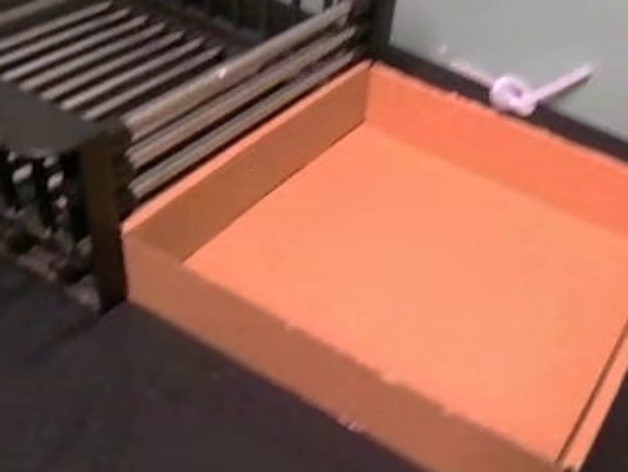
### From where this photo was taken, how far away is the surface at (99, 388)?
About 30 centimetres.

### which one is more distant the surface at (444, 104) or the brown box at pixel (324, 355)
The surface at (444, 104).

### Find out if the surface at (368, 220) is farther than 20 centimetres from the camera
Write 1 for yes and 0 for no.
1

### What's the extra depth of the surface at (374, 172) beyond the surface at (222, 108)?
About 8 centimetres.

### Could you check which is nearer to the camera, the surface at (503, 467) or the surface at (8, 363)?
The surface at (503, 467).

